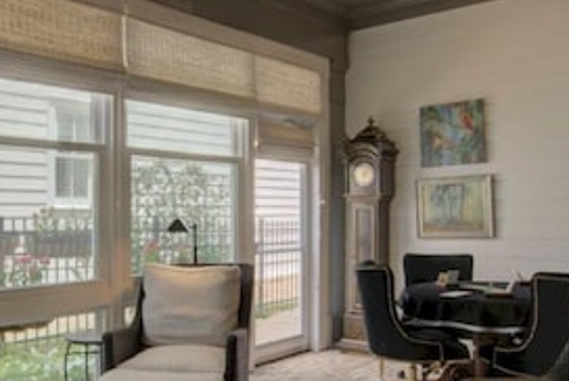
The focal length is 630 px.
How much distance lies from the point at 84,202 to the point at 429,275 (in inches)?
109

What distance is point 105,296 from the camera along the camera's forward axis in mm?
3822

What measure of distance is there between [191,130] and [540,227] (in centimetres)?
280

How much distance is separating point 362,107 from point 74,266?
3.36 meters

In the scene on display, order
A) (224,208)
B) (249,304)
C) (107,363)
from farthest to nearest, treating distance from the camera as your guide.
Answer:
(224,208)
(249,304)
(107,363)

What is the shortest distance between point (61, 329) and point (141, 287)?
548 millimetres

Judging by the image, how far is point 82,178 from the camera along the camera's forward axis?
376 cm

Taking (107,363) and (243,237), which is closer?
(107,363)

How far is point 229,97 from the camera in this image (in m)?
4.76

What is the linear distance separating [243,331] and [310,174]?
2565 millimetres

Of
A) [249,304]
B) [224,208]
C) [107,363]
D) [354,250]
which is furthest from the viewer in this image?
[354,250]

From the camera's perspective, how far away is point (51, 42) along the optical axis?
137 inches

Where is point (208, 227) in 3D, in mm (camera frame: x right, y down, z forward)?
(-600, 279, 4744)

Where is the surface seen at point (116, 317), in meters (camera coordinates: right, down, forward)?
(-1.08, 0.81, 3.88)

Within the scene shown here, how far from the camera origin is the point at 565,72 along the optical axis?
17.3 feet

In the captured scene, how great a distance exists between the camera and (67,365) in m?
3.68

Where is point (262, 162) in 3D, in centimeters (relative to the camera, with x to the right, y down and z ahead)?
(-22, -23, 528)

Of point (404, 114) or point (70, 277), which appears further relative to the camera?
point (404, 114)

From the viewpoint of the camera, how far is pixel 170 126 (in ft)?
14.5

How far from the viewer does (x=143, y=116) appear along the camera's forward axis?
4.20 m

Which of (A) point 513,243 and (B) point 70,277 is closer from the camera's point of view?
(B) point 70,277

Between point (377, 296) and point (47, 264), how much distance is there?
203cm

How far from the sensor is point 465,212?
559 cm
